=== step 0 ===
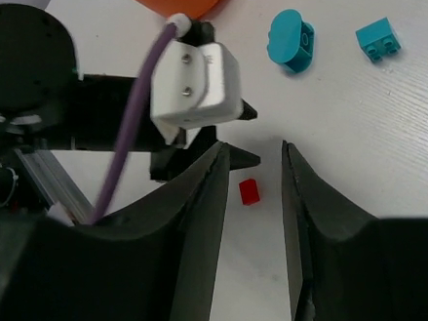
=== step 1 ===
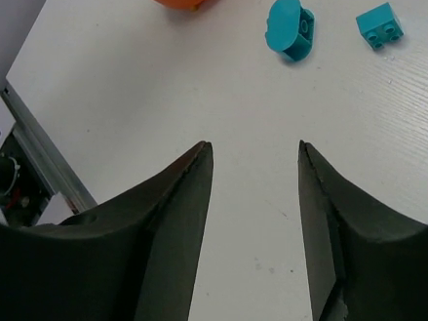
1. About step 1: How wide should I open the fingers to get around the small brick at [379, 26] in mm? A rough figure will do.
Around 31mm across.
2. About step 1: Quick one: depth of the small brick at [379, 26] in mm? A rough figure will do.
334mm or so.
